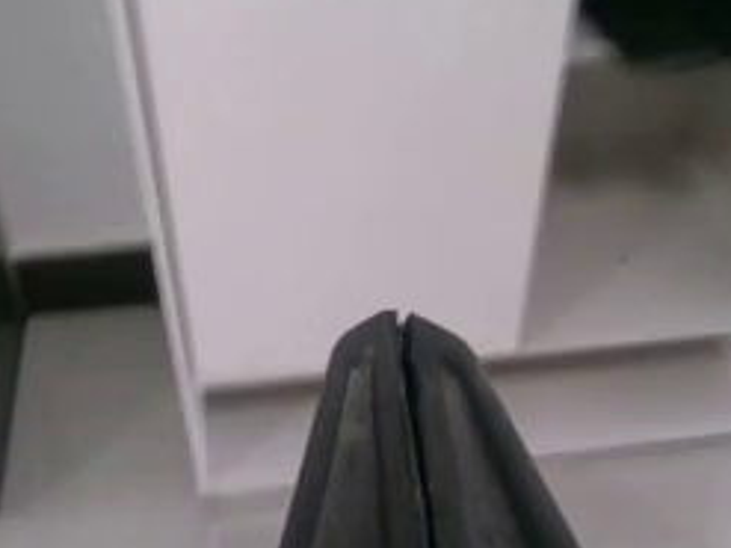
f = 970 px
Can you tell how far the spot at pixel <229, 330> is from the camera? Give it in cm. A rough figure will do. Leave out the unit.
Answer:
73
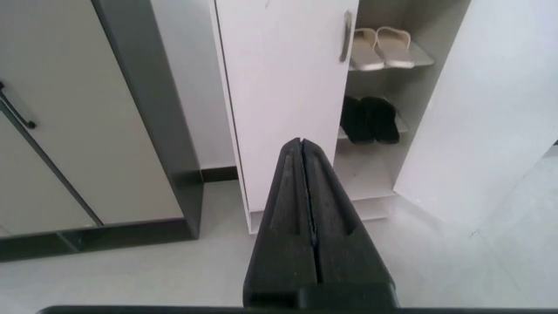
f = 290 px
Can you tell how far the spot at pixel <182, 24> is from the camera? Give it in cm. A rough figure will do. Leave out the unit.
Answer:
79
